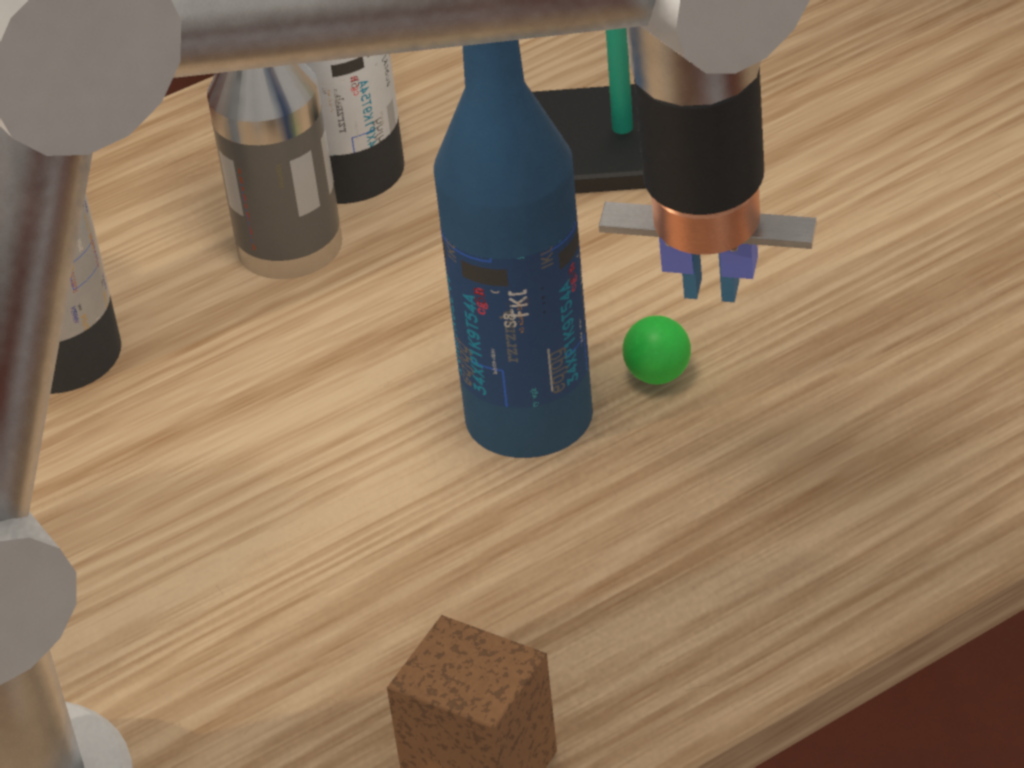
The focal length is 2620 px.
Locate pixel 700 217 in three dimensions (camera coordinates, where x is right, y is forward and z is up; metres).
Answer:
(0.098, 1.362, 0.087)

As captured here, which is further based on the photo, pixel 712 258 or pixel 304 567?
pixel 712 258

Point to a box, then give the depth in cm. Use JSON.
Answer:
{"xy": [472, 702], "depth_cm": 128.3}

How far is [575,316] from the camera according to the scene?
1.47 meters

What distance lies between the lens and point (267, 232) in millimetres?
1634

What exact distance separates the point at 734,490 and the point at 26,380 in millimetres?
485

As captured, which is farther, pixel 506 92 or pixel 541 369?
pixel 541 369

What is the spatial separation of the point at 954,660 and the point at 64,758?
1.48 m

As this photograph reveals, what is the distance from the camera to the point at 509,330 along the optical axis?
145.4 centimetres

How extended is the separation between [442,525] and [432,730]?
8.13 inches

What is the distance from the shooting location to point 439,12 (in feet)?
3.80

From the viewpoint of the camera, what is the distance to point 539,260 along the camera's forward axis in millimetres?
1425

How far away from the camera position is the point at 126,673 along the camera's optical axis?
142.0 cm

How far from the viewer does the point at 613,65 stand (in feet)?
5.52

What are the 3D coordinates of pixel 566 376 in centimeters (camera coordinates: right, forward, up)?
(3.1, 149.0, 0.4)

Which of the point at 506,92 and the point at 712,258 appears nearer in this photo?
the point at 506,92

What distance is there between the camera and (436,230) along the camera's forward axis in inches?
66.26

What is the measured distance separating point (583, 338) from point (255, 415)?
0.696 ft
